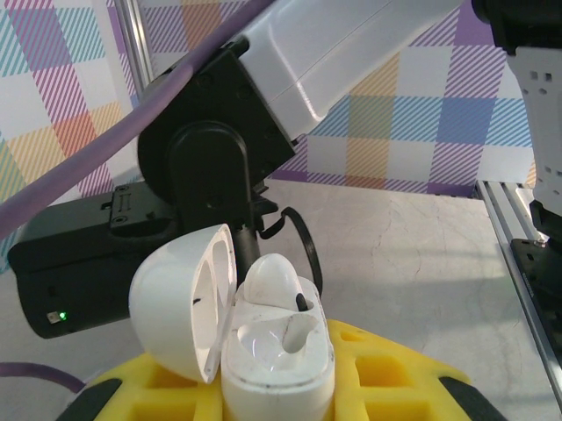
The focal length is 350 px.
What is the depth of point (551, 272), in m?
0.407
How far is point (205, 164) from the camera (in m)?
0.140
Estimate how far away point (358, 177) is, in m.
0.773
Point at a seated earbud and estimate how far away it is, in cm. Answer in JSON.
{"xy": [272, 279], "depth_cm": 7.9}
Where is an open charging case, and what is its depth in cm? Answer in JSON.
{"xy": [277, 351], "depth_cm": 6.1}
